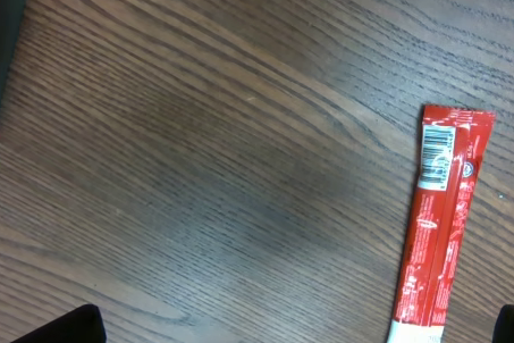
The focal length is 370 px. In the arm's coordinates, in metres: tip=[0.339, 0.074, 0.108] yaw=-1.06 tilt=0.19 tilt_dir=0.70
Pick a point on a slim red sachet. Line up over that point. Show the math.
Slim red sachet: at (456, 127)
Spot straight below the gripper: (299, 199)
Error right in the image ≈ 0.079 m
Error up in the image ≈ 0.041 m
Image right, in the arm's axes = (cos(yaw), sin(yaw)) = (cos(-1.06), sin(-1.06)) = (0.489, -0.872)
Image up, in the arm's axes = (-sin(yaw), cos(yaw)) = (0.872, 0.489)
Move = error right × image right + error up × image up = 0.079 × (0.489, -0.872) + 0.041 × (0.872, 0.489) = (0.074, -0.049) m
New position = tip + move = (0.339, 0.074) + (0.074, -0.049) = (0.413, 0.025) m
Length of the move = √(0.074² + (-0.049)²) = 0.089 m
Lined up to begin with (within 0.02 m)? 0.089 ≥ 0.02, so no
